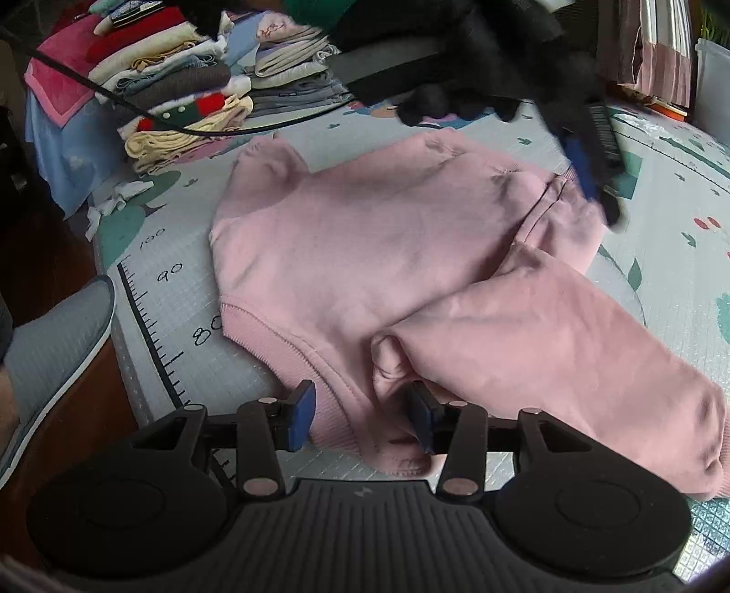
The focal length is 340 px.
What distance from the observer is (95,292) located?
26.9 cm

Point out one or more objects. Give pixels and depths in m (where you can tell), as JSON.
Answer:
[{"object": "patterned play mat", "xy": [182, 291], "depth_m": 0.264}, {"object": "black cable", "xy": [138, 109]}, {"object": "pale bin", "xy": [712, 82]}, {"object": "grey slipper", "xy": [60, 329]}, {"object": "pink sweatshirt", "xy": [365, 246], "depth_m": 0.257}]

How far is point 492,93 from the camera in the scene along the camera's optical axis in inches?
6.08

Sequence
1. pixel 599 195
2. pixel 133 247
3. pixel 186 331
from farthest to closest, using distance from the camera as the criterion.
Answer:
pixel 133 247 → pixel 186 331 → pixel 599 195

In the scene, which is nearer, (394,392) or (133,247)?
(394,392)

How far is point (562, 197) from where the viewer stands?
10.73 inches

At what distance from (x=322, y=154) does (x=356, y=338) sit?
0.316m

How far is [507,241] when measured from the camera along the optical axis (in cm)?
24.5

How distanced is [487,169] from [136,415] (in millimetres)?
396

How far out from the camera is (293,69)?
0.543 m

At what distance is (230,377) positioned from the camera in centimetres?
19.9

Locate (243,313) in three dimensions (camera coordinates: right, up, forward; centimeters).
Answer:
(-7.8, -0.3, 21.8)

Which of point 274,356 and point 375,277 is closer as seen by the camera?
point 274,356

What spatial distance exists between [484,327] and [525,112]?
1.775 ft

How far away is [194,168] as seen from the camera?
0.480 metres

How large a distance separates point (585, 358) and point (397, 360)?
4.66 inches

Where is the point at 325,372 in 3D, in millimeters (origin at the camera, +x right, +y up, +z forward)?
(-20, -35, 186)

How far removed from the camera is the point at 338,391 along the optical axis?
0.578 ft
